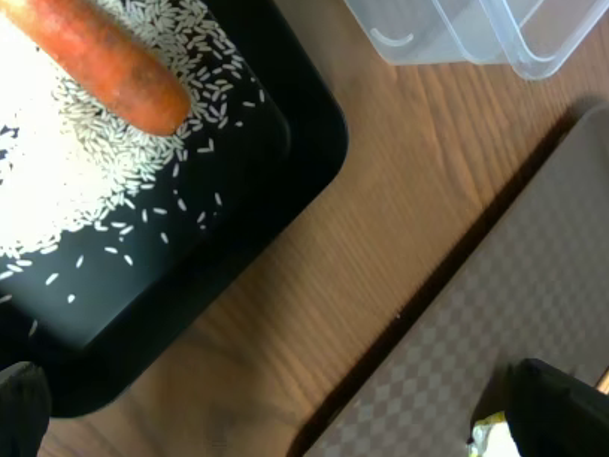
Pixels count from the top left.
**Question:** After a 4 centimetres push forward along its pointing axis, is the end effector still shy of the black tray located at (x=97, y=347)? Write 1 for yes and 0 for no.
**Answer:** 1

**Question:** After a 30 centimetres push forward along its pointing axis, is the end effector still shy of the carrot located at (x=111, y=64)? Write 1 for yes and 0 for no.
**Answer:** 0

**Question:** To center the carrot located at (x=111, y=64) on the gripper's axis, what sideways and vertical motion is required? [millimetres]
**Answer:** 65 left; 42 up

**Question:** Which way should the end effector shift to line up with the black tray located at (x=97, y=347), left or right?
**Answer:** left

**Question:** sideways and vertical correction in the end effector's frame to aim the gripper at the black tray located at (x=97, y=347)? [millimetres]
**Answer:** 85 left; 85 down

